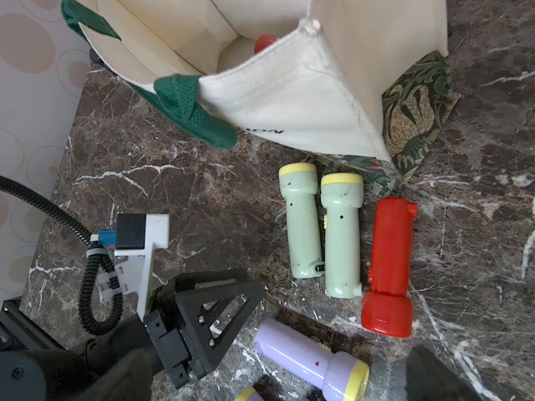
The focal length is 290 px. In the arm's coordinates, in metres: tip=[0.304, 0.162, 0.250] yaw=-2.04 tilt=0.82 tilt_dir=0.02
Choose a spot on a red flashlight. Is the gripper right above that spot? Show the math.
Red flashlight: pixel (387, 303)
Spot straight below the gripper: (376, 308)
Error right in the picture ~ 0.010 m
Error up in the picture ~ 0.005 m
Picture right, in the arm's axes = (cos(yaw), sin(yaw)) = (cos(-2.04), sin(-2.04)) = (-0.452, -0.892)
Picture up, in the arm's axes = (-sin(yaw), cos(yaw)) = (0.892, -0.452)
Move = error right * picture right + error up * picture up = 0.010 * (-0.452, -0.892) + 0.005 * (0.892, -0.452) = (0.000, -0.011) m
New position = tip + move = (0.304, 0.162) + (0.000, -0.011) = (0.304, 0.151) m
Distance to move = sqrt(0.000**2 + (-0.011)**2) = 0.011 m
Lined up (within 0.02 m)? 0.011 < 0.02, so yes
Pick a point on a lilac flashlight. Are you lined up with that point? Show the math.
Lilac flashlight: pixel (335, 373)
Spot straight below the gripper: (376, 308)
Error right in the picture ~ -0.042 m
Error up in the picture ~ -0.056 m
Picture right, in the arm's axes = (cos(yaw), sin(yaw)) = (cos(-2.04), sin(-2.04)) = (-0.452, -0.892)
Picture up, in the arm's axes = (-sin(yaw), cos(yaw)) = (0.892, -0.452)
Move = error right * picture right + error up * picture up = -0.042 * (-0.452, -0.892) + (-0.056) * (0.892, -0.452) = (-0.031, 0.063) m
New position = tip + move = (0.304, 0.162) + (-0.031, 0.063) = (0.273, 0.225) m
Distance to move = sqrt((-0.031)**2 + 0.063**2) = 0.070 m
Lined up (within 0.02 m)? 0.070 >= 0.02, so no
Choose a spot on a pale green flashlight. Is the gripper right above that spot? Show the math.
Pale green flashlight: pixel (343, 184)
Spot straight below the gripper: (376, 308)
Error right in the picture ~ -0.023 m
Error up in the picture ~ 0.114 m
Picture right, in the arm's axes = (cos(yaw), sin(yaw)) = (cos(-2.04), sin(-2.04)) = (-0.452, -0.892)
Picture up, in the arm's axes = (-sin(yaw), cos(yaw)) = (0.892, -0.452)
Move = error right * picture right + error up * picture up = -0.023 * (-0.452, -0.892) + 0.114 * (0.892, -0.452) = (0.112, -0.031) m
New position = tip + move = (0.304, 0.162) + (0.112, -0.031) = (0.416, 0.131) m
Distance to move = sqrt(0.112**2 + (-0.031)**2) = 0.116 m
Lined up (within 0.02 m)? 0.116 >= 0.02, so no
